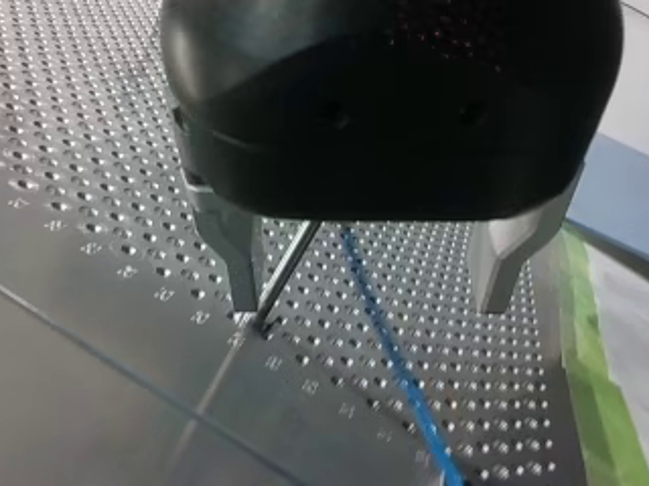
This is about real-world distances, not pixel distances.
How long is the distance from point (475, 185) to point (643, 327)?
648 mm

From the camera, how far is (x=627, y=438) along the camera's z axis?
1.292 ft

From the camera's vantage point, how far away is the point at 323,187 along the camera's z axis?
0.285 feet

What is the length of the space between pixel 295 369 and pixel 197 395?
2.22 inches

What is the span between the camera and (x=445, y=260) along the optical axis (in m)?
0.504

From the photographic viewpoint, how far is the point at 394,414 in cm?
29.3

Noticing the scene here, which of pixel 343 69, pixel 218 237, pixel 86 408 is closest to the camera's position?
pixel 343 69

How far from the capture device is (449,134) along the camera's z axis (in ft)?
0.266

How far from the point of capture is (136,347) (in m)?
0.247

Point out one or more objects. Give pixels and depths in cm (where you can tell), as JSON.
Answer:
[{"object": "thin upright post", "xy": [286, 272], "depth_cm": 28.9}, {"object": "blue cable", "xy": [386, 339]}]

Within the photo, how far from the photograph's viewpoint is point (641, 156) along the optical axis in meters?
1.253

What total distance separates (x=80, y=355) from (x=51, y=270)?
0.163ft

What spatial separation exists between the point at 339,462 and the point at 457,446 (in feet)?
0.250

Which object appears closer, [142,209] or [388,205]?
[388,205]

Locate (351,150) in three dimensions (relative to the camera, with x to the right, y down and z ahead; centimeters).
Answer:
(0.4, -1.2, 8.2)

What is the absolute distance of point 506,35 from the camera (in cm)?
7.4

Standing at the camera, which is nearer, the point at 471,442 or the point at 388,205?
the point at 388,205

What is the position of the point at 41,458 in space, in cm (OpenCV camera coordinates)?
(-8.6, 6.6, 18.7)
